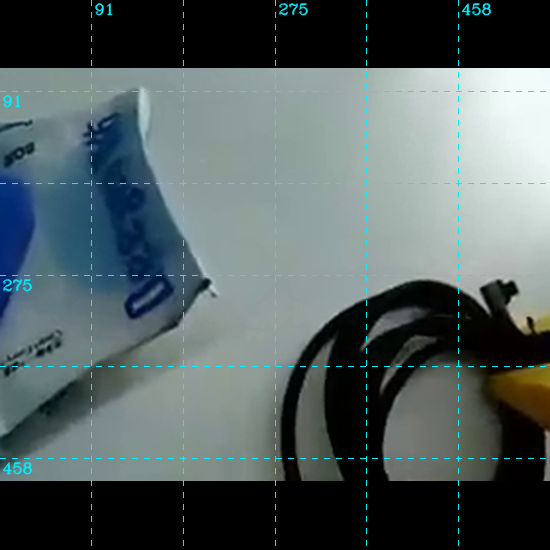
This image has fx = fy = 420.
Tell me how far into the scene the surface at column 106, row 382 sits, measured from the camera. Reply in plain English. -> Depth: 0.118 m.
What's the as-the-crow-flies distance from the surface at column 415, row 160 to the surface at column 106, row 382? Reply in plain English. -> The distance is about 0.178 m.
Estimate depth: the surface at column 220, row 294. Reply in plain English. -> 0.141 m.
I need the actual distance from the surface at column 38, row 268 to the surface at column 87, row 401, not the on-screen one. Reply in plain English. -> About 0.045 m, straight-line.
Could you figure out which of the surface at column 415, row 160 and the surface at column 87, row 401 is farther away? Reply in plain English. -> That's the surface at column 415, row 160.
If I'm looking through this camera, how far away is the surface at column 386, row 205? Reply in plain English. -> Estimated at 0.182 m.
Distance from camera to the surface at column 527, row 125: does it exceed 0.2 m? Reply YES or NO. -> YES.
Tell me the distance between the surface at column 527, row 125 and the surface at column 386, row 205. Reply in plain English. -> It comes to 0.201 m.
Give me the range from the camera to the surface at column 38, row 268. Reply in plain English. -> Looks like 0.120 m.
